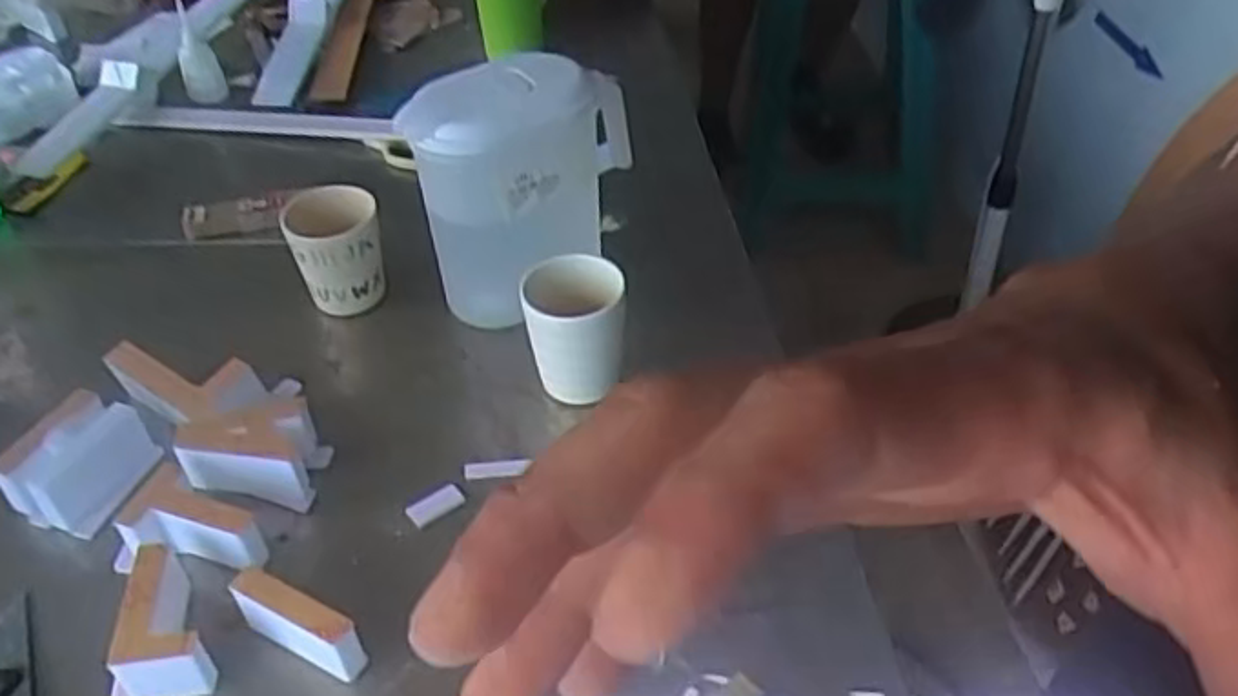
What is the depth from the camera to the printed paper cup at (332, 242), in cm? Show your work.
Opposite edges: (332, 184), (332, 316)
True span across the line of sight ≈ 10.8 cm
Apparent span = 316 - 184 = 132 px
Focal length ≈ 1050 px
Depth = focal length × true span / apparent span = 1050 × 10.8 / 132 = 85.9 cm
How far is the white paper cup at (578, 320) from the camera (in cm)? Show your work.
Opposite edges: (573, 253), (573, 406)
True span across the line of sight ≈ 10.9 cm
Apparent span = 406 - 253 = 153 px
Depth = focal length × true span / apparent span = 1050 × 10.9 / 153 = 74.8 cm
